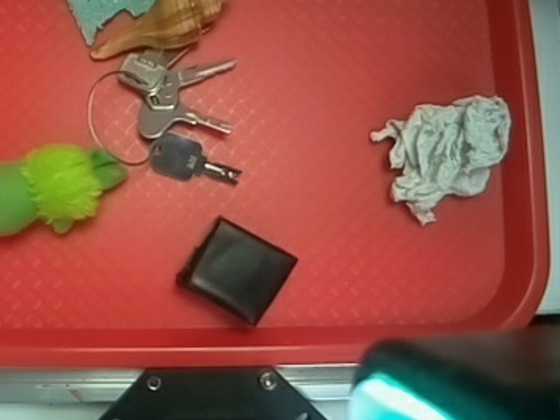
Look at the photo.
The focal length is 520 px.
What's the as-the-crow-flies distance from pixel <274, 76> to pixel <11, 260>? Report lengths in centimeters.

18.1 cm

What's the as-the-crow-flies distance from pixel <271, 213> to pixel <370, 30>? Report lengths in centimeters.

12.5 cm

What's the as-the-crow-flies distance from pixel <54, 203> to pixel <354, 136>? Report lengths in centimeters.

17.3 cm

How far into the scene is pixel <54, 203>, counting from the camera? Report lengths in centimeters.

25.1 cm

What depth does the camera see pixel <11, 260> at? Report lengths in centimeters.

25.8 cm

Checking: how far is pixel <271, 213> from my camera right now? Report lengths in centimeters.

29.6 cm

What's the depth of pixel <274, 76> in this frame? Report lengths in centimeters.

30.7 cm

